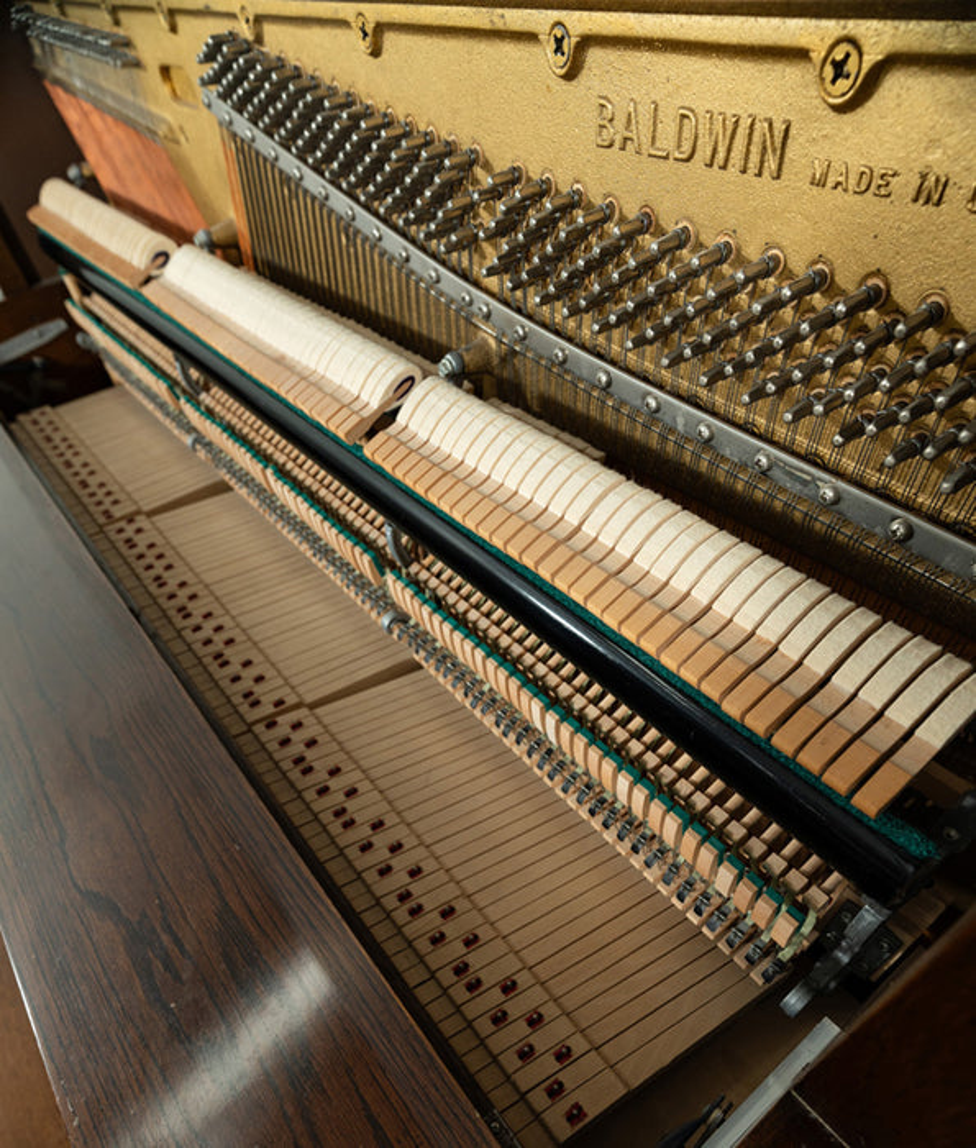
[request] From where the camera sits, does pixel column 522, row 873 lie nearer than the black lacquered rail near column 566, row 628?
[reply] No
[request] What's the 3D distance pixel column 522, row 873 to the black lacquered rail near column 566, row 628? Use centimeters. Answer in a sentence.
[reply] The distance is about 23.9 centimeters.
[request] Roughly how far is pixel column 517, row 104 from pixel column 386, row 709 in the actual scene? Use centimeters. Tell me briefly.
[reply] Just about 52.3 centimeters.
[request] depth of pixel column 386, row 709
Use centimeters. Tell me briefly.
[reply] Estimated at 88.7 centimeters.
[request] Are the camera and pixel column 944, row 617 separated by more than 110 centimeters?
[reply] No
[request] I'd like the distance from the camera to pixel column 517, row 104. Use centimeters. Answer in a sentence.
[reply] The camera is 64.5 centimeters from pixel column 517, row 104.
